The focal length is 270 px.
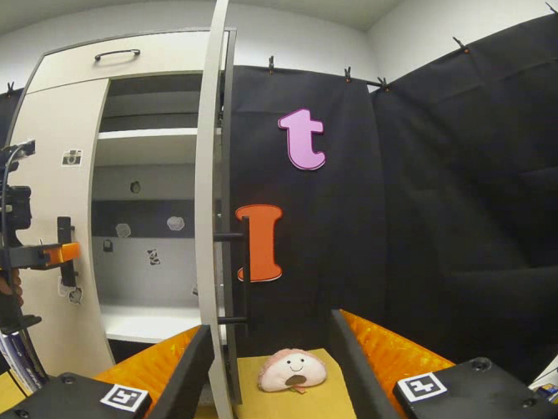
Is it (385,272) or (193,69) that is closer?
(193,69)

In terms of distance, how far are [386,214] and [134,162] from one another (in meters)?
0.968

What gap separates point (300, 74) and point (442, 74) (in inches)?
25.01

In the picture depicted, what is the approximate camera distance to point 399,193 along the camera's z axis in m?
1.033

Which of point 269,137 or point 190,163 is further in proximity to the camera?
point 269,137

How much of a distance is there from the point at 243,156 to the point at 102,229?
578mm

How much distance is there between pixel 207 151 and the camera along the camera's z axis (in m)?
0.210

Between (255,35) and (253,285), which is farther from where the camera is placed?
(255,35)

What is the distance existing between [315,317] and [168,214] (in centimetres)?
71.0

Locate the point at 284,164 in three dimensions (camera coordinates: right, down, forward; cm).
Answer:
(2.0, -19.7, 100.9)

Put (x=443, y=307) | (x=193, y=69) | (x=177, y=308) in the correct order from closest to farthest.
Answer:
(x=193, y=69) < (x=177, y=308) < (x=443, y=307)

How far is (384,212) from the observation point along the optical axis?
3.499 ft

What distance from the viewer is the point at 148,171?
699 mm

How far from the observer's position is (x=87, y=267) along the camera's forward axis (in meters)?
0.398

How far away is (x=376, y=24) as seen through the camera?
1.731m

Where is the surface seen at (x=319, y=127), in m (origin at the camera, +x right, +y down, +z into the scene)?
(0.168, -0.385, 1.053)

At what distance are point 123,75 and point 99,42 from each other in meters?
0.185

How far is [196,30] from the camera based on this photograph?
1.606ft

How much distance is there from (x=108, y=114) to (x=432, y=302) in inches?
52.64

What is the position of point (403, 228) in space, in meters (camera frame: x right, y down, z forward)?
(0.508, 0.086, 1.008)

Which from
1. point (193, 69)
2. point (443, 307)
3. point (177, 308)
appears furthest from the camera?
point (443, 307)

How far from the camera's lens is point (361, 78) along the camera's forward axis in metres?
1.189

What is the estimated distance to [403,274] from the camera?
0.980 metres
